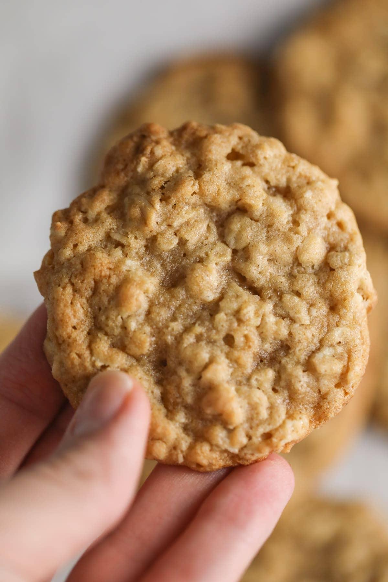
Q: If I drew a straight line from the oatmeal cookie at [212, 292] to the surface at [71, 352], how long would it be? Write numbers in words.
A: Three centimetres
Q: How far does the camera sit from the oatmeal cookie at [212, 292]? Write numbers in words.
A: Seventeen centimetres
Q: I'd like the distance from the camera to the surface at [288, 333]. Write numbers in words.
A: Seventeen centimetres
Q: The surface at [71, 352] is how far from the camera? Write numbers in words.
A: Seventeen centimetres
Q: At what distance from the camera does the surface at [216, 228] appear? Write numbers in words.
A: Eighteen centimetres
Q: Looking at this photo, what's the depth of the surface at [81, 364]? Write numbers in words.
A: Seventeen centimetres
Q: Say how far the surface at [216, 228] is from the surface at [288, 333]. Write numbers in words.
A: Three centimetres
